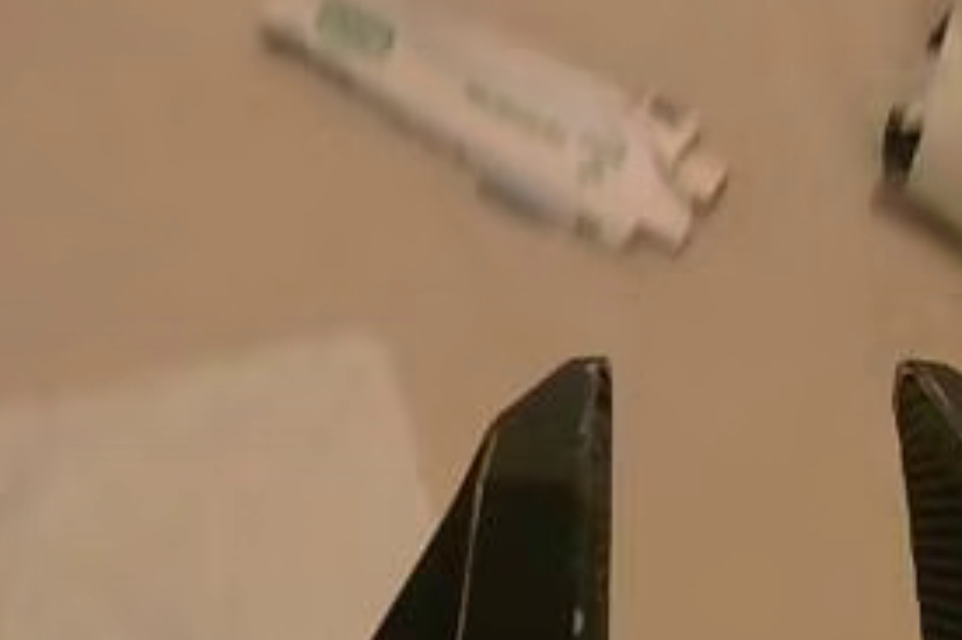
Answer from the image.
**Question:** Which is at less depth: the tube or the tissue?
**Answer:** tissue

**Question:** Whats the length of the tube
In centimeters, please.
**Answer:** 14.5

